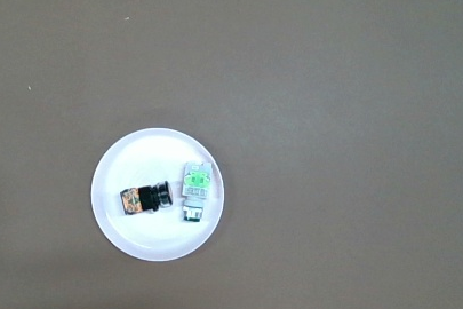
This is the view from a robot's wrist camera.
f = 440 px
Side to side, the width of the plate is about 18 centimeters.
Relative to the camera, the plate sits at a depth of 62 centimeters.
